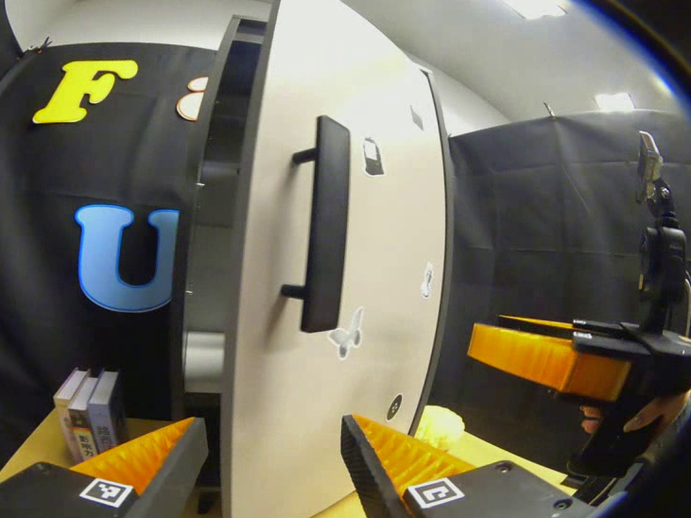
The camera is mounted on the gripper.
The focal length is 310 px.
- which one is more distant the point at column 511, row 305 or the point at column 81, row 210
= point at column 511, row 305
- Guess how far the point at column 57, row 148 is from the lens. Use centimeters. Digits only.
= 49.0
- How far back from the lens is the point at column 45, row 245? Use centimeters. Digits only.
= 47.7
- Is the point at column 98, row 297 more distant from the camera than 100cm?
= no
